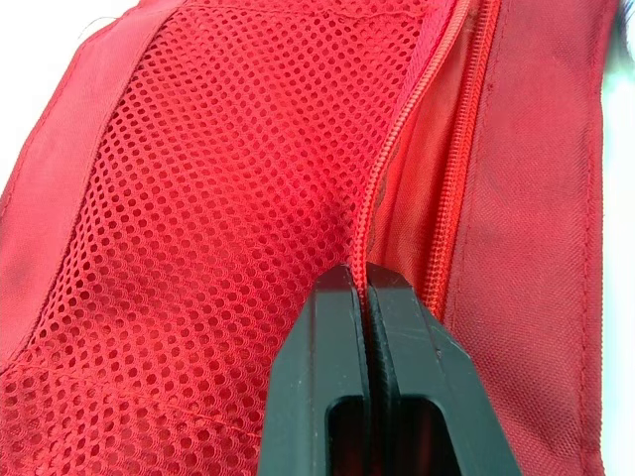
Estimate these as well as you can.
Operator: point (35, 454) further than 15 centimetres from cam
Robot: no
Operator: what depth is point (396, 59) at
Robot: roughly 12.6 centimetres
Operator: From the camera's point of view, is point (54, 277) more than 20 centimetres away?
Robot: no
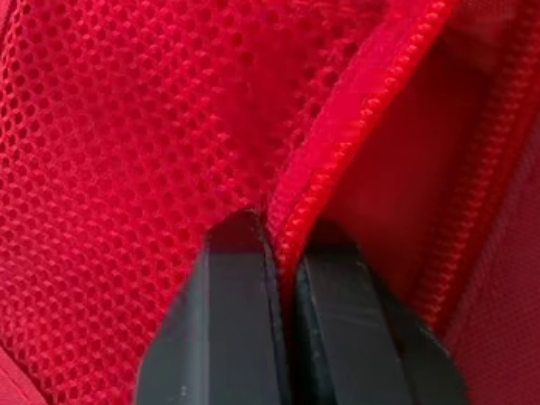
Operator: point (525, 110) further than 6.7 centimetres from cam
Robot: yes
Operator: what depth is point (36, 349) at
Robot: roughly 11.6 centimetres
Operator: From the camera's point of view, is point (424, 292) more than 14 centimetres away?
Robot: no
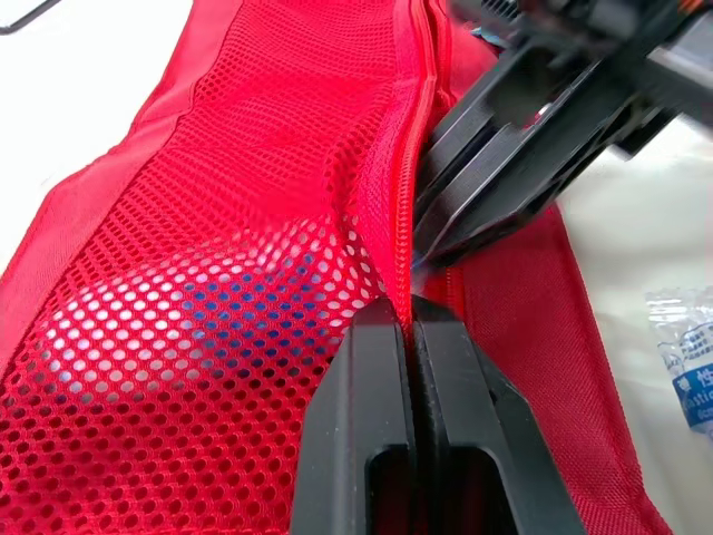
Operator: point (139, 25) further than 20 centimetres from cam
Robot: yes
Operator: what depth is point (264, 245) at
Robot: roughly 12.5 centimetres
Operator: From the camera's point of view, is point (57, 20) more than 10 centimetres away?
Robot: yes
